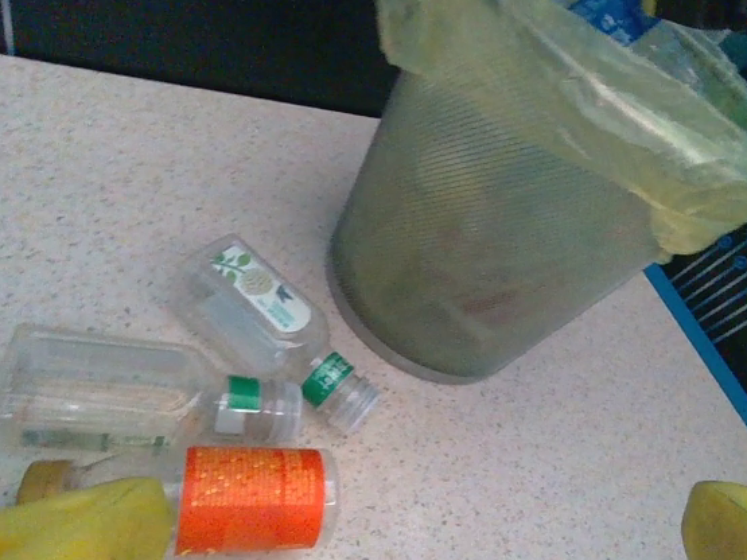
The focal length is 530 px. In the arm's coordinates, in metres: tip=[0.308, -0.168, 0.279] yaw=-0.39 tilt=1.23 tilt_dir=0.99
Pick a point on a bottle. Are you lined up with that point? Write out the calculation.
Bottle: pixel (233, 300)
Where the gripper would land, going straight down: below the picture
Error right in the picture ≈ -0.035 m
Error up in the picture ≈ 0.196 m
Picture right, in the arm's axes = (cos(yaw), sin(yaw)) = (cos(-0.39), sin(-0.39)) = (0.925, -0.380)
Picture up, in the arm's axes = (-sin(yaw), cos(yaw)) = (0.380, 0.925)
Move = error right × picture right + error up × picture up = -0.035 × (0.925, -0.380) + 0.196 × (0.380, 0.925) = (0.042, 0.195) m
Goal = tip + move = (0.308, -0.168) + (0.042, 0.195) = (0.350, 0.027) m
Distance to move = √(0.042² + 0.195²) = 0.199 m
Lined up (within 0.02 m)? 0.199 ≥ 0.02, so no
